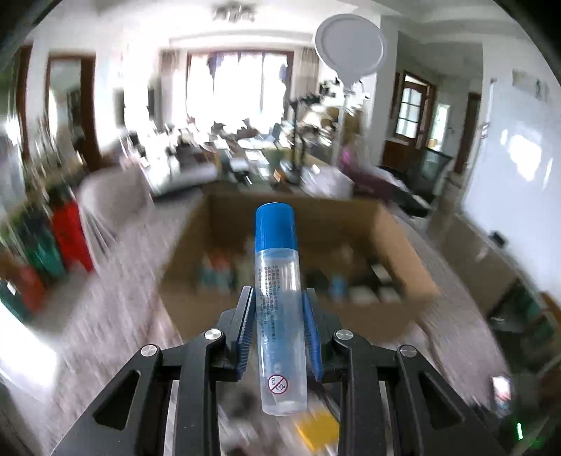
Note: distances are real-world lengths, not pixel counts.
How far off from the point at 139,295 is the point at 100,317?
9.2 centimetres

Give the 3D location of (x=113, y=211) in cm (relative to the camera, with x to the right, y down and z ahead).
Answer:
(-77.6, -13.1, 80.2)

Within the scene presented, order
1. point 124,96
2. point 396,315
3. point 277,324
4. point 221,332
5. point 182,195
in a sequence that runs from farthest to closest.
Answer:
point 124,96
point 182,195
point 396,315
point 277,324
point 221,332

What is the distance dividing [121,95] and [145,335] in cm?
370.6

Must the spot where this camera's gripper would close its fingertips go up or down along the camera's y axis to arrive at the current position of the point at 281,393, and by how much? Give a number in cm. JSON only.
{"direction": "down", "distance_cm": 3.9}

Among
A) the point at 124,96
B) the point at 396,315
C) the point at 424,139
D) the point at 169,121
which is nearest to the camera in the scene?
the point at 396,315

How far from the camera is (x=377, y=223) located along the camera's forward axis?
0.383m

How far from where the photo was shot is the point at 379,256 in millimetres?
374

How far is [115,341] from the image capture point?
236 millimetres

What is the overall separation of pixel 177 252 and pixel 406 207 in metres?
1.476

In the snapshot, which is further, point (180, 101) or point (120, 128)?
point (180, 101)

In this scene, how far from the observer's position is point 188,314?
0.209m

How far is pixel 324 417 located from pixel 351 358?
213 millimetres

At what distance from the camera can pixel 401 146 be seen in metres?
2.344

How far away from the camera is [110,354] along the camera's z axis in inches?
8.46

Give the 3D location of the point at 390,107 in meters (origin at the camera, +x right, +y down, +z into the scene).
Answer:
(1.384, -1.621, 2.030)

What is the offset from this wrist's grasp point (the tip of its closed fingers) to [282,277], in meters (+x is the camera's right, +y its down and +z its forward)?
(0.003, -0.015, -0.022)

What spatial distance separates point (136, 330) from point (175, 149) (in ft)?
8.619

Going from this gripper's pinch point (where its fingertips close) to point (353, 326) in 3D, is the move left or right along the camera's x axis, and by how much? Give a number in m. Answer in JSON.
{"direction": "right", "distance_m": 0.088}

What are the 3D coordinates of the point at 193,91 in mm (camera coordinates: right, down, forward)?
(-1768, -3114, 3516)

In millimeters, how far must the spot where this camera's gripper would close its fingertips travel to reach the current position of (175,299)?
121

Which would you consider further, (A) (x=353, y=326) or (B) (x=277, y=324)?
(A) (x=353, y=326)

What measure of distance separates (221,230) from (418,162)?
1679mm

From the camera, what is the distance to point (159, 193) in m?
0.568

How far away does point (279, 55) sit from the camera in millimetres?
3301

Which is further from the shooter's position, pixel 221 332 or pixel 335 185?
pixel 335 185

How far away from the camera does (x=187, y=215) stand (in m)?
0.528
